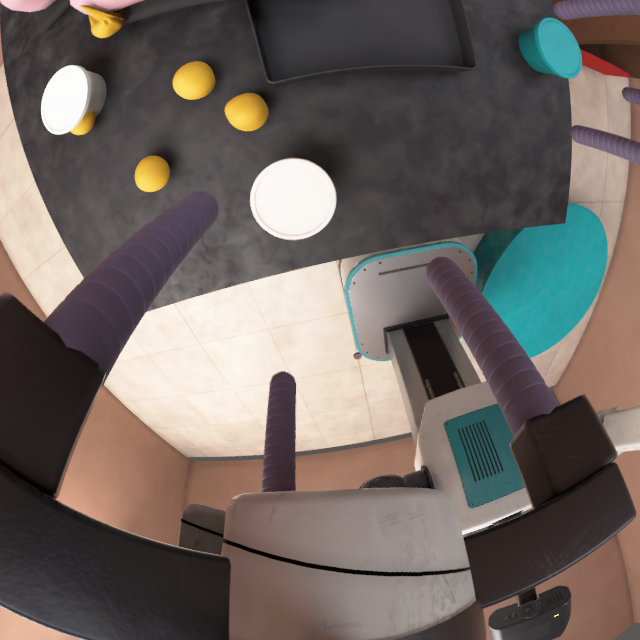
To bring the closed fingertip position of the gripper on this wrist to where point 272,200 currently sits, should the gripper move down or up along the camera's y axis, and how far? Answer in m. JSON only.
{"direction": "up", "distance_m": 0.129}

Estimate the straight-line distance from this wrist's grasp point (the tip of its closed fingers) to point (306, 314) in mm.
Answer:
1159

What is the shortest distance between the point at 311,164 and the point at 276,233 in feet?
0.320

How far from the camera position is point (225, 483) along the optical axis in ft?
7.216

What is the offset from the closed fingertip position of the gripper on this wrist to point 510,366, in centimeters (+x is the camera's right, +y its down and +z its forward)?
(6.3, 2.9, -7.0)

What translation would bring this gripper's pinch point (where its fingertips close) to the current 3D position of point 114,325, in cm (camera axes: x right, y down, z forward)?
(-3.4, 1.5, -9.8)

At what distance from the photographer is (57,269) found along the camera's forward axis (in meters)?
1.019

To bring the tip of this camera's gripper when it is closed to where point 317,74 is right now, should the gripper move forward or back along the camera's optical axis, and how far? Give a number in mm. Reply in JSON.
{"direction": "forward", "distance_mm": 100}

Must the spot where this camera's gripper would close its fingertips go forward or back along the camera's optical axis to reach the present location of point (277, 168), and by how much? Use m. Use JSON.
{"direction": "forward", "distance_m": 0.145}

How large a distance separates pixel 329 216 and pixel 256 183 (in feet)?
0.320

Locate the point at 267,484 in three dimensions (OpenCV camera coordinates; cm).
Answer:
(-2.5, 7.9, 11.5)

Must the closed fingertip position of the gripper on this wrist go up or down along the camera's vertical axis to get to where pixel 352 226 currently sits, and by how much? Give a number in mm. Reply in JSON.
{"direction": "up", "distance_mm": 130}

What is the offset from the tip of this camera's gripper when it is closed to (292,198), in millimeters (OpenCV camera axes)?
(-28, -131, 170)

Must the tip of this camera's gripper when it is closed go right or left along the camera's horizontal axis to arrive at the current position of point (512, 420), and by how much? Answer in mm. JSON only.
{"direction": "right", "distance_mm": 60}

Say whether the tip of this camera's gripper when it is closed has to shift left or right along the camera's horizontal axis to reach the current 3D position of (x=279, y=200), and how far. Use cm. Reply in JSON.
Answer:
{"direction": "left", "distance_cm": 4.4}

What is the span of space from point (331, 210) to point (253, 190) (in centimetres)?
9.8

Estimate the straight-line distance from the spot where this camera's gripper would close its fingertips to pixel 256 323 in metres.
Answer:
1.217

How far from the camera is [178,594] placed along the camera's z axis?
20 millimetres

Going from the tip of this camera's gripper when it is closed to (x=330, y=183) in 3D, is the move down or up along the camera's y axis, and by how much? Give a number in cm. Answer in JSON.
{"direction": "up", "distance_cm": 14.6}

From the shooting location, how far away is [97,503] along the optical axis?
1.173 meters
